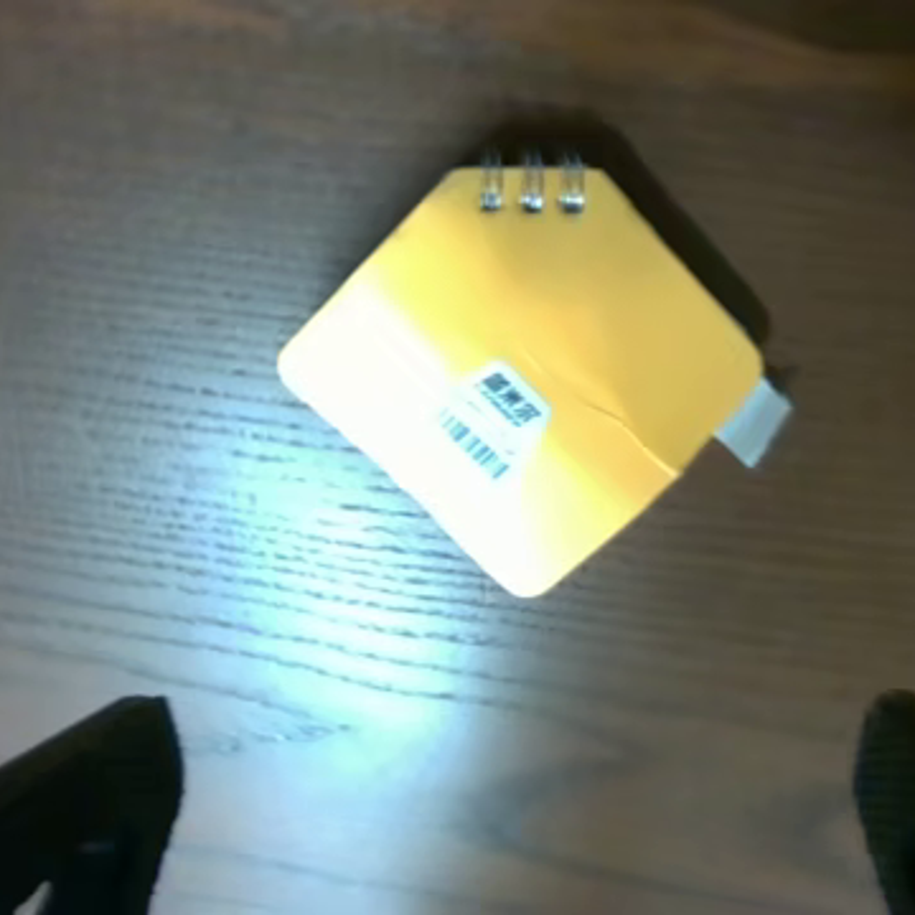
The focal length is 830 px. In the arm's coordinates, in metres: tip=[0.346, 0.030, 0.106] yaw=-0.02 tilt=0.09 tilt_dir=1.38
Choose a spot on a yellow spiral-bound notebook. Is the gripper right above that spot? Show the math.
Yellow spiral-bound notebook: pixel (529, 364)
Spot straight below the gripper: (509, 475)
Error right in the image ≈ 0.004 m
Error up in the image ≈ 0.024 m
Image right, in the arm's axes = (cos(yaw), sin(yaw)) = (cos(-0.02), sin(-0.02)) = (1.000, -0.020)
Image up, in the arm's axes = (-sin(yaw), cos(yaw)) = (0.020, 1.000)
Move = error right · image right + error up · image up = 0.004 · (1.000, -0.020) + 0.024 · (0.020, 1.000) = (0.004, 0.024) m
Target = tip + move = (0.346, 0.030) + (0.004, 0.024) = (0.350, 0.054) m
Distance to move = √(0.004² + 0.024²) = 0.024 m
Lined up (within 0.02 m)? 0.024 ≥ 0.02, so no
